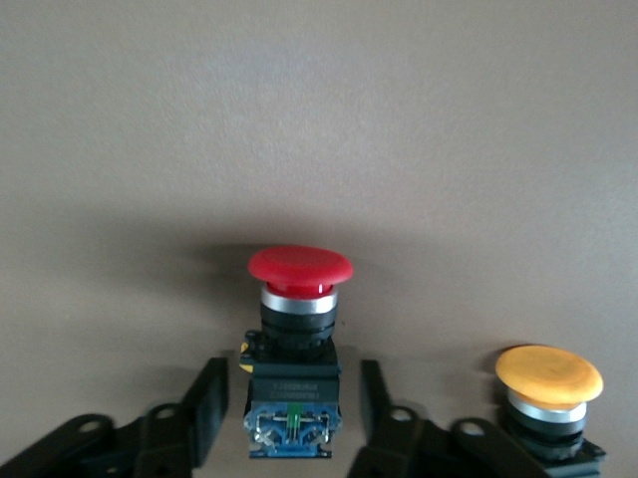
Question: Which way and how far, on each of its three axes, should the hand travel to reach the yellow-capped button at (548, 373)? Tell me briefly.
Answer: Estimate: 10.5cm to the right, 0.5cm up and 0.6cm back.

